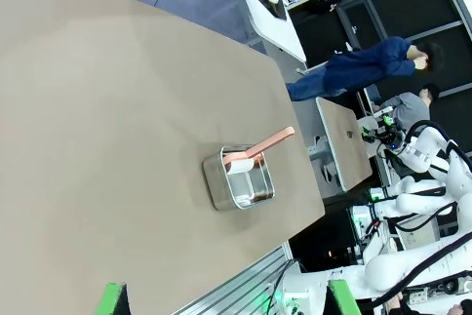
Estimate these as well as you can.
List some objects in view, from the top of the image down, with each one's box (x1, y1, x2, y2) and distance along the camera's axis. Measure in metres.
- silver metal container: [203, 145, 275, 211], 0.814 m
- white cylinder: [227, 158, 255, 175], 0.712 m

